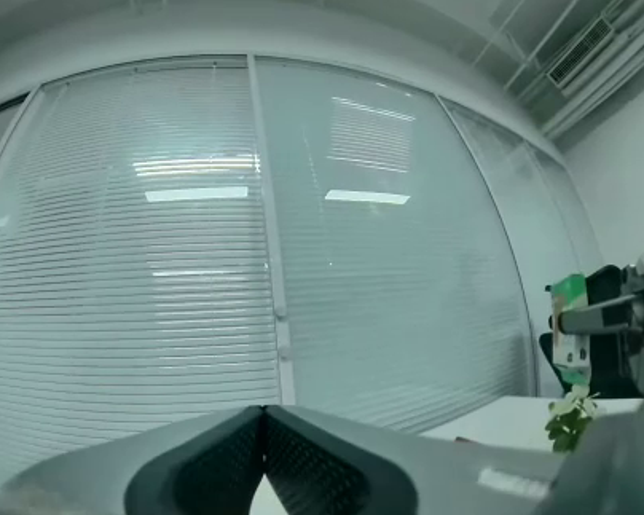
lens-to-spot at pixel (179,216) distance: 57.0 centimeters
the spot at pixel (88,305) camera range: 40.1 centimeters
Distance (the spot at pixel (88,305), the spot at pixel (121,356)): 16.4 centimeters
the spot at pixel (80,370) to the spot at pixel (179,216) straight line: 48.3 centimeters
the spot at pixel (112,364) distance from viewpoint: 38.1 centimeters
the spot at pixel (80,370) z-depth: 34.1 centimeters
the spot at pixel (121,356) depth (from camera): 39.7 centimeters
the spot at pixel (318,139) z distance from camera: 83.6 centimeters
